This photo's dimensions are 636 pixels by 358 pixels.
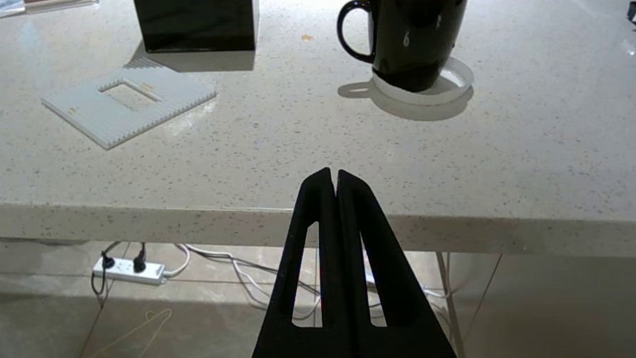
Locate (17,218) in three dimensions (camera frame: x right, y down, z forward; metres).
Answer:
(-0.241, 0.032, 0.347)

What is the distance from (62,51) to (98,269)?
0.963m

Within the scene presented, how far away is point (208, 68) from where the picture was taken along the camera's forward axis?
0.524m

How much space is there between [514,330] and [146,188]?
0.726 m

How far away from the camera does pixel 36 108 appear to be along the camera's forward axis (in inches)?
17.60

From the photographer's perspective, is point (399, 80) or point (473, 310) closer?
point (399, 80)

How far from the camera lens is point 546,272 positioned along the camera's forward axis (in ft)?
2.352

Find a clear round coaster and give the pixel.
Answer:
(448, 85)

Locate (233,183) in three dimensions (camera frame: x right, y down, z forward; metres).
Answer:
(-0.069, 0.004, 0.363)

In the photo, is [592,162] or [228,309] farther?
[228,309]

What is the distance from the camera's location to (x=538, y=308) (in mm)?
733

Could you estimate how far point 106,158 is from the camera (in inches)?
15.20

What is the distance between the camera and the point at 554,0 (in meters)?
0.707

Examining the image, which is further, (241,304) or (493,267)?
(241,304)

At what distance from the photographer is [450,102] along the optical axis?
47.2cm

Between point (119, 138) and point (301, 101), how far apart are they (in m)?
0.178

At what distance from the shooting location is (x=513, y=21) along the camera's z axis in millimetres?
638

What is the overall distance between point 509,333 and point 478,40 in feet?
1.786
